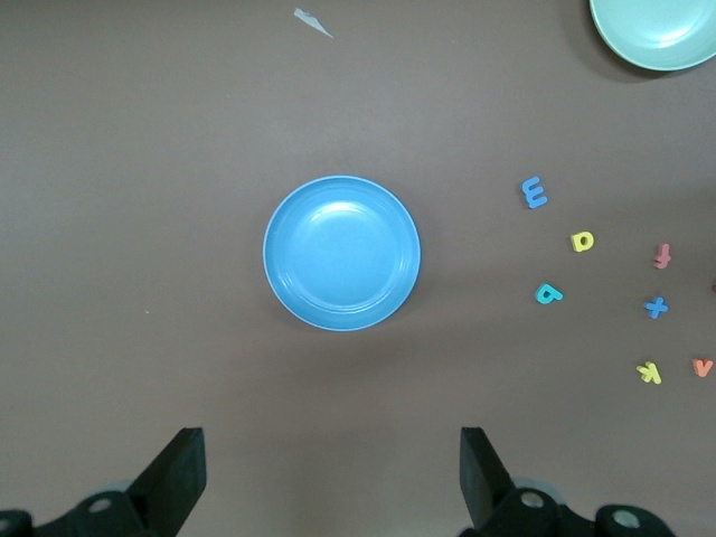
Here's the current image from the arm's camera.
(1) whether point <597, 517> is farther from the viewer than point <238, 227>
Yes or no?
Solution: no
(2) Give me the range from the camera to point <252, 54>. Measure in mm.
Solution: 530 millimeters
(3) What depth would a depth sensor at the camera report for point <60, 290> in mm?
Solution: 580 millimeters
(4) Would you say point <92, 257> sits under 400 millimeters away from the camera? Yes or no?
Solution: no
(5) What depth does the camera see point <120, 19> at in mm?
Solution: 522 millimeters
